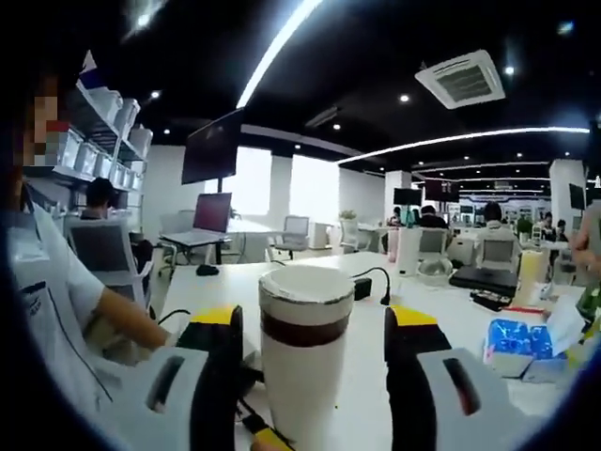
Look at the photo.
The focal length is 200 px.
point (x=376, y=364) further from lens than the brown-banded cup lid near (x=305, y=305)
yes
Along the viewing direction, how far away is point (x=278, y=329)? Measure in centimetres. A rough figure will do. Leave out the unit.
10
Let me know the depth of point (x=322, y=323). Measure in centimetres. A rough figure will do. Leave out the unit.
10
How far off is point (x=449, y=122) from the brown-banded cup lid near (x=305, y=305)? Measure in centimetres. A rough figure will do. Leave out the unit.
433
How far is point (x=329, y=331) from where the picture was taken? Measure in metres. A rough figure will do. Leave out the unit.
0.10
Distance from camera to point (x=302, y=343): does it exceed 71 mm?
yes
